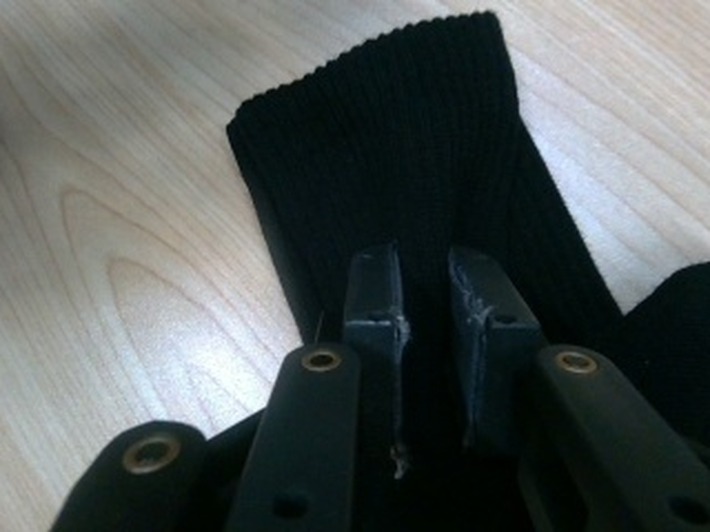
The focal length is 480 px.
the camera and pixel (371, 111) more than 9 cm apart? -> Yes.
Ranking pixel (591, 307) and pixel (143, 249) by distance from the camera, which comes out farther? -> Pixel (143, 249).
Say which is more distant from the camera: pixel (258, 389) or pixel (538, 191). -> Pixel (258, 389).
